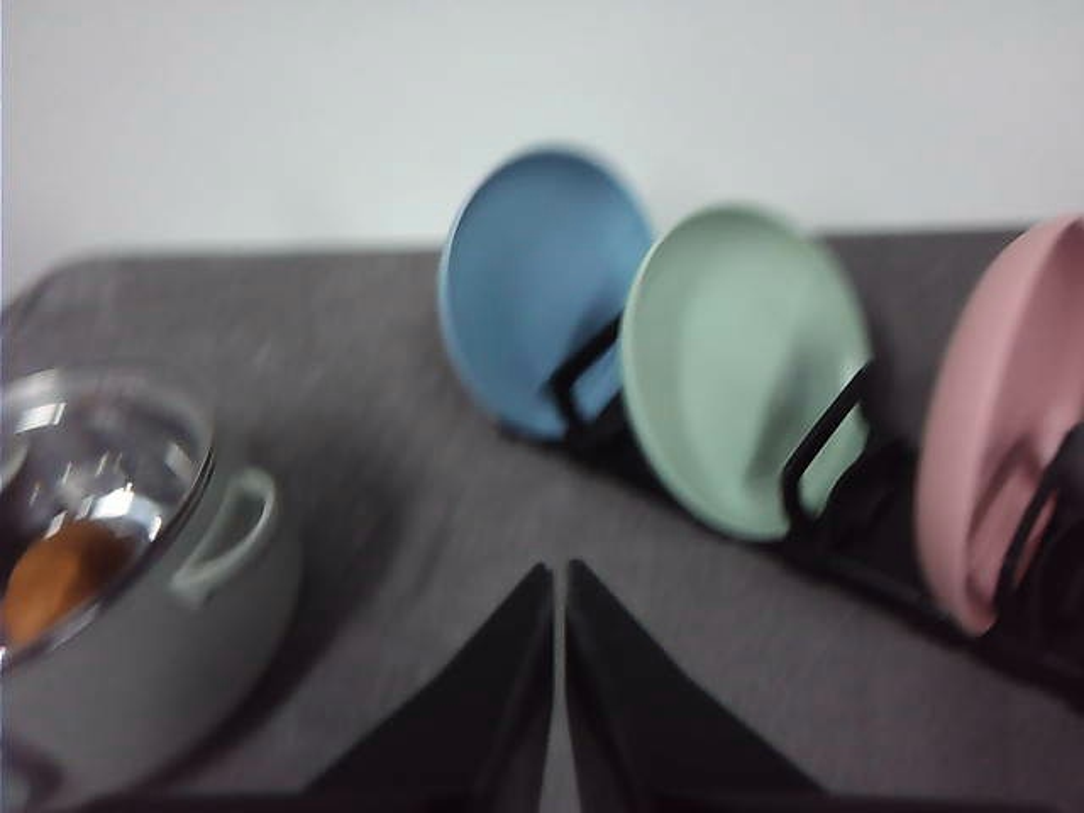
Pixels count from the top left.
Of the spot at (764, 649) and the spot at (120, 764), the spot at (764, 649) is lower.
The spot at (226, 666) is 56 millimeters above the work surface.
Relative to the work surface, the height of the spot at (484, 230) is 163 millimeters.
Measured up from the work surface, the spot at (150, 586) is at 127 millimeters.
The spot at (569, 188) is 156 millimeters above the work surface.
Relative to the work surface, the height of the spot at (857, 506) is 16 millimeters.
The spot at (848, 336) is 76 millimeters above the work surface.
